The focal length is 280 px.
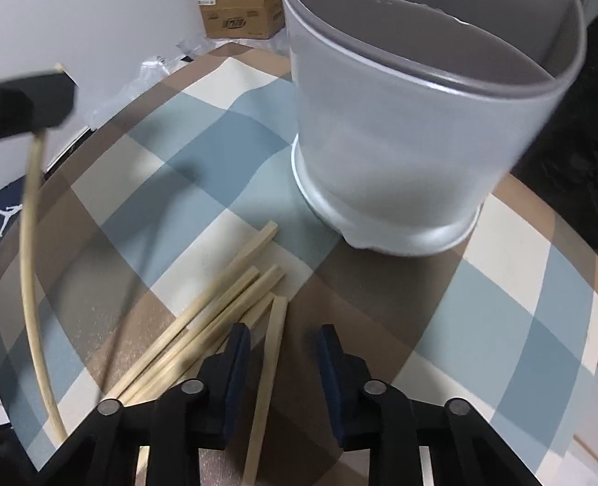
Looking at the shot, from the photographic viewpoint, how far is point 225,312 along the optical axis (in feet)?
0.414

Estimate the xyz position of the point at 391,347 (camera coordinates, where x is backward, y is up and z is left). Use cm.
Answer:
(-12.0, -4.7, -4.3)

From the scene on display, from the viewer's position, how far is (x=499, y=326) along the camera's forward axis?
0.397 feet

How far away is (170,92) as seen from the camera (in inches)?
8.15

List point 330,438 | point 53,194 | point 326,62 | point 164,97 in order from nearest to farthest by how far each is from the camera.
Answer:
point 326,62 < point 330,438 < point 53,194 < point 164,97

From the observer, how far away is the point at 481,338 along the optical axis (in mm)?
119

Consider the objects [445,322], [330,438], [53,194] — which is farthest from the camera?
[53,194]

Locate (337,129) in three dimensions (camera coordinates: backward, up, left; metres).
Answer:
(-0.089, 0.037, -0.013)

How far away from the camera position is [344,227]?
130mm

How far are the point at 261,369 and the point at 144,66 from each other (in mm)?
996

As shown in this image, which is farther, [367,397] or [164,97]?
[164,97]

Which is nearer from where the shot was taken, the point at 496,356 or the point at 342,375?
the point at 342,375

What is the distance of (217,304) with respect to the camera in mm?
128

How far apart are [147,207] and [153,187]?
15mm

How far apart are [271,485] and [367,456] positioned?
45 mm

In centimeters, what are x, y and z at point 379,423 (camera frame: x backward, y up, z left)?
(-6.5, -4.9, -2.3)

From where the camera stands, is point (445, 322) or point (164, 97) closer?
point (445, 322)

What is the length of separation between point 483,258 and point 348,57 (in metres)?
0.134

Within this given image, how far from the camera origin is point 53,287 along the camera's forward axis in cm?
13.1

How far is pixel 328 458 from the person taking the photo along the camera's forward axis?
0.097m

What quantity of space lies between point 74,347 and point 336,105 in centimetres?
17.5

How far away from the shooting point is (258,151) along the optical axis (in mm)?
171

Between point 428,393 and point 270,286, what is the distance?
9.2 cm
